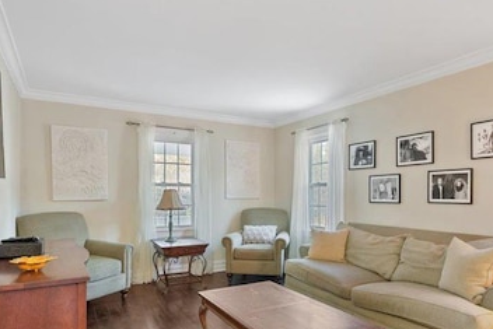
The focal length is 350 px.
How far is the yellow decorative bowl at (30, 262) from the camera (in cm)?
169.5
